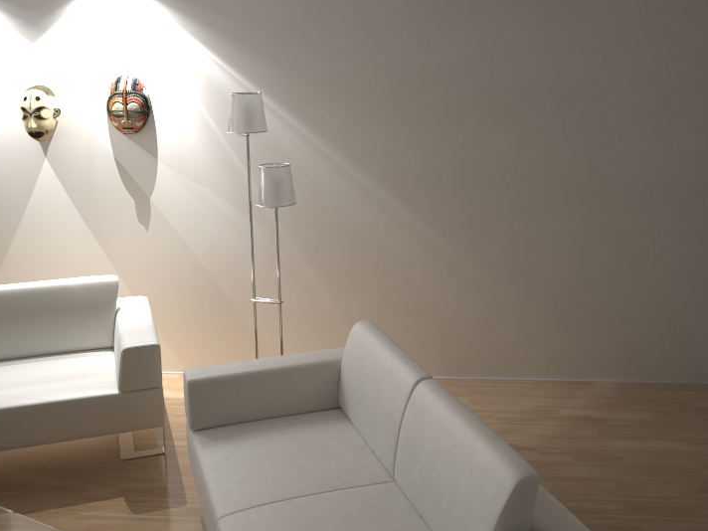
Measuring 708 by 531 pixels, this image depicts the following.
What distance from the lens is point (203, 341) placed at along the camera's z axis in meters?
5.22

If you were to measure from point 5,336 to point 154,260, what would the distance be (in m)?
1.01

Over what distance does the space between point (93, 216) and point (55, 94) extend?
741 mm

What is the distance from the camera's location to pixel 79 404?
3950 mm

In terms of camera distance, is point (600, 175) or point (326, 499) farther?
point (600, 175)

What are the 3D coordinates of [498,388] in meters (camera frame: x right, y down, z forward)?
(0.79, 0.66, 4.90)

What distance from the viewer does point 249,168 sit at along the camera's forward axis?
4394 mm

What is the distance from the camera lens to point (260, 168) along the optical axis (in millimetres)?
4284

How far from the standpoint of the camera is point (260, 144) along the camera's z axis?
4897 millimetres

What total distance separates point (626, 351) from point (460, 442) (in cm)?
255

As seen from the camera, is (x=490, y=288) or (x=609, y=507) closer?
(x=609, y=507)

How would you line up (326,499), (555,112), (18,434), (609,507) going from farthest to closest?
(555,112), (18,434), (609,507), (326,499)

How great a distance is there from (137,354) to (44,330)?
0.75 m

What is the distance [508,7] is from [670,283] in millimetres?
1739

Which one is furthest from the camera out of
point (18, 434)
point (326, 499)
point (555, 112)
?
point (555, 112)

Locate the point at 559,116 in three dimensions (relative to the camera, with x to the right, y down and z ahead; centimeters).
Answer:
(111, -80, 463)

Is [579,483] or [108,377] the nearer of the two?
[579,483]

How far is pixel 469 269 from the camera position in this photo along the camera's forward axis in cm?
490

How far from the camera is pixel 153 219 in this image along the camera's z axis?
509 centimetres

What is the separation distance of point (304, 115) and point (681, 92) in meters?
2.04

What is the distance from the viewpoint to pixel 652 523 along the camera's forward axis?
352 centimetres

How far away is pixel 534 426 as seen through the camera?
14.5 feet

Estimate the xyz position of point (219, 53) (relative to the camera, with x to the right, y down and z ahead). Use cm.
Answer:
(-76, -119, 481)
